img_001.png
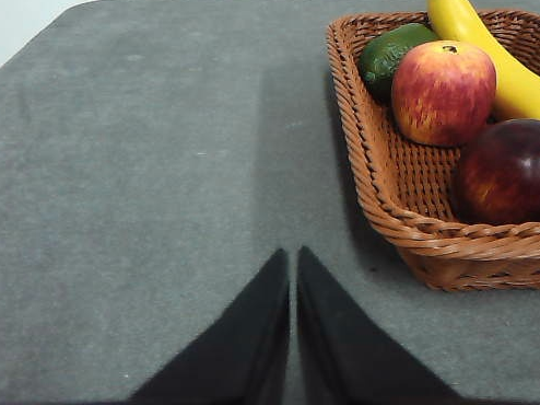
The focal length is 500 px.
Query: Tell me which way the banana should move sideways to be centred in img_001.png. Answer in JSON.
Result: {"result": "left"}
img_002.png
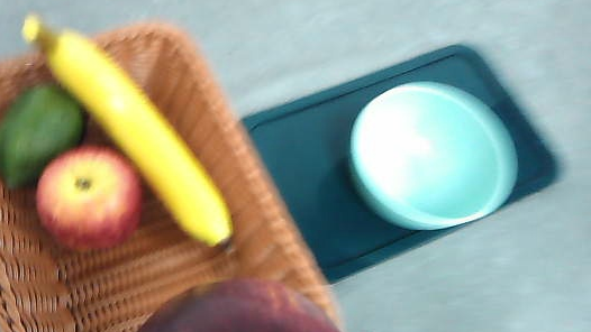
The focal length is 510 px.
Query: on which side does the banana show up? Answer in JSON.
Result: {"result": "left"}
